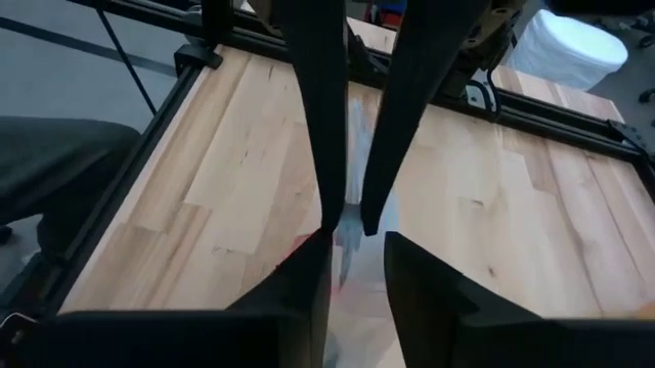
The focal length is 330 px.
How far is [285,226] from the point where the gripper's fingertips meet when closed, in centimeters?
25.0

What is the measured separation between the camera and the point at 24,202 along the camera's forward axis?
0.527 m

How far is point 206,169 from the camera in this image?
1.203ft

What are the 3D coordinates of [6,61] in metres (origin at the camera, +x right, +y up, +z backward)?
(-1.384, 0.533, -1.408)

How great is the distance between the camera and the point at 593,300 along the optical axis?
39.1cm

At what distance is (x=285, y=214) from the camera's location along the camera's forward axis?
1.179 feet

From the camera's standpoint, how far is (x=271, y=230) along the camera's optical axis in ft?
1.131

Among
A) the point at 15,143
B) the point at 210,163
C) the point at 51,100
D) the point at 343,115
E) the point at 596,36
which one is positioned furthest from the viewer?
the point at 596,36

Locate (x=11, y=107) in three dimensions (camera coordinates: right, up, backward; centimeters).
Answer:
(-125.3, 30.9, -129.2)

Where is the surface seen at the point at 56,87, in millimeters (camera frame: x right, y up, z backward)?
(-1163, 421, -1393)

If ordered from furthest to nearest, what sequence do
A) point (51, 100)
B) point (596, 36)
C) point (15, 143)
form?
point (596, 36)
point (51, 100)
point (15, 143)

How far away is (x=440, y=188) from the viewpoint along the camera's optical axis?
433 millimetres

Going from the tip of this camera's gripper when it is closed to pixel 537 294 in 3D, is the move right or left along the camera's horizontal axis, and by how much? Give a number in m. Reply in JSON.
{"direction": "right", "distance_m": 0.229}

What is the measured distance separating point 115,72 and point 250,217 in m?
1.587

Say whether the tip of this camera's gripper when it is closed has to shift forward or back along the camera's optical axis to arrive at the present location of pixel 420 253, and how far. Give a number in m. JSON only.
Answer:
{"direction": "back", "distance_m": 0.023}

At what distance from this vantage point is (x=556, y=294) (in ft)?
1.258

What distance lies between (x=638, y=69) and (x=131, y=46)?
396.3cm

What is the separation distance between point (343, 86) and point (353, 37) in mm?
427

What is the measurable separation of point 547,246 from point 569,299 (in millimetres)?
66

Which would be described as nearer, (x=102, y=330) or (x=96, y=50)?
(x=102, y=330)

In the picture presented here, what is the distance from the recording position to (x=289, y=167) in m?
0.396

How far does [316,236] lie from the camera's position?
0.318 feet

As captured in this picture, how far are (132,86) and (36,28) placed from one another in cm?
57.4

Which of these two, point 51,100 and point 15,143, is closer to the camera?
point 15,143

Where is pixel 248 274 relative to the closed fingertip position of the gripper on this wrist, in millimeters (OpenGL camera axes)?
(-88, -66, -204)

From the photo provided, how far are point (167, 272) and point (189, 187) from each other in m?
0.092

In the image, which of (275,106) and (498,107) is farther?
(498,107)
